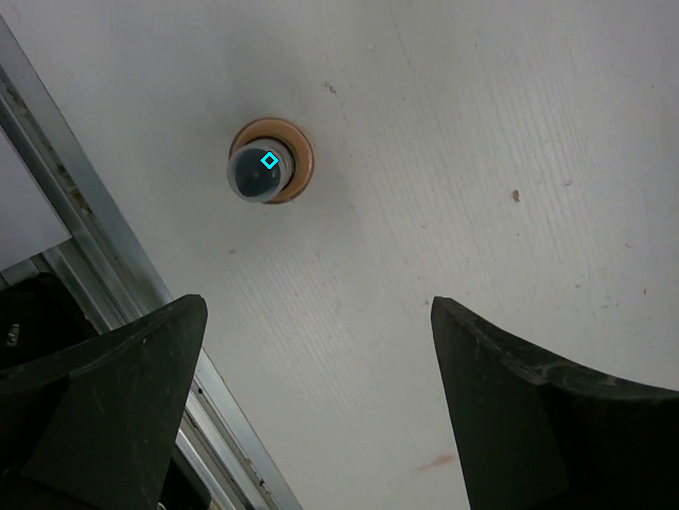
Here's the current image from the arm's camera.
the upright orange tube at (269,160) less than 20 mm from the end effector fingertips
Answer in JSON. {"value": false}
